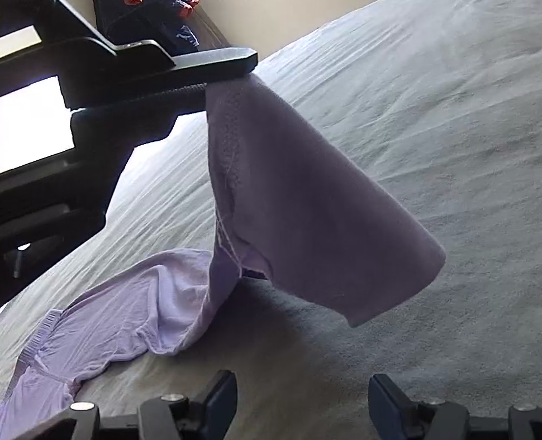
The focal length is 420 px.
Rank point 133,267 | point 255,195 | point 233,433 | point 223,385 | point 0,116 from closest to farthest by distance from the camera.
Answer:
1. point 223,385
2. point 255,195
3. point 233,433
4. point 133,267
5. point 0,116

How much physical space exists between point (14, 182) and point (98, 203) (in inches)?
1.18

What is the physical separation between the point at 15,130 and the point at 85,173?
7.173ft

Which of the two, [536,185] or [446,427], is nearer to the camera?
[446,427]

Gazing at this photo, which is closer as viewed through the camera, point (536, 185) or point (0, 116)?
point (536, 185)

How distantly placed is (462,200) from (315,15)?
7.937 feet

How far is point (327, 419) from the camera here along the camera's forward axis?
6.83 inches

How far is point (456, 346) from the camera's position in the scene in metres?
0.161

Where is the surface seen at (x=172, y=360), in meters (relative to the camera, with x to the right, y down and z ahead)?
(-0.076, 0.105, 0.297)

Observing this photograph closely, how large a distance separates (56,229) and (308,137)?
9.0cm

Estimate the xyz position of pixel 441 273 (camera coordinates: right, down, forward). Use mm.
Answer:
(89, 26, 203)

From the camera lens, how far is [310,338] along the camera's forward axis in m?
0.225

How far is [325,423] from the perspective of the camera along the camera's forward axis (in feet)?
0.566

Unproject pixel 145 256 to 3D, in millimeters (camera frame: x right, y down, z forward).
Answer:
(-168, 45, 538)

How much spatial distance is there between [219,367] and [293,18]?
2523 millimetres

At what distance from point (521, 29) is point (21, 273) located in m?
0.515

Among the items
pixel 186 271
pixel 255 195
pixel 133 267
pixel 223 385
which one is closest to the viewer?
pixel 223 385

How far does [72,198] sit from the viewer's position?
12.3 centimetres

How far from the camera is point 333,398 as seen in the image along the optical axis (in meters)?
0.181

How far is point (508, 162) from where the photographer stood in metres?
0.236

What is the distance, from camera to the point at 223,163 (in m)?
0.146

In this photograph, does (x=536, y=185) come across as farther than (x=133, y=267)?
No

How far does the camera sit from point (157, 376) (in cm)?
29.3
